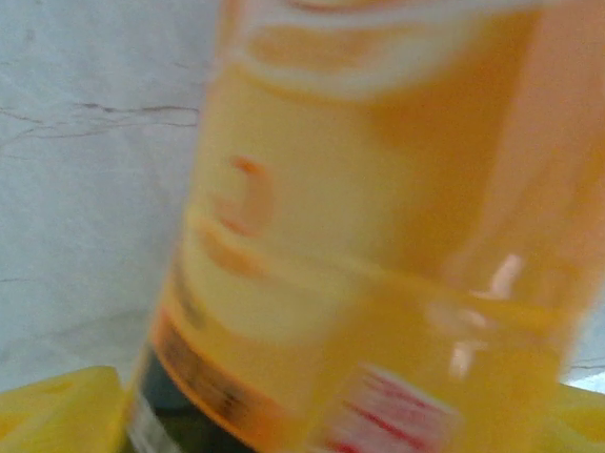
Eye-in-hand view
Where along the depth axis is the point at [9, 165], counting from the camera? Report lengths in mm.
90 millimetres
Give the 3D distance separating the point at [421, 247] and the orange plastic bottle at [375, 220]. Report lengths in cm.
1.2 centimetres
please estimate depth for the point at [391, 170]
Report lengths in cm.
8.7 centimetres
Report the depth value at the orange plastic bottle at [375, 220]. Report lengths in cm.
8.8 centimetres
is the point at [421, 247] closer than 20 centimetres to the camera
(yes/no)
yes
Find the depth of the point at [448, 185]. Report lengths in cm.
9.0 centimetres
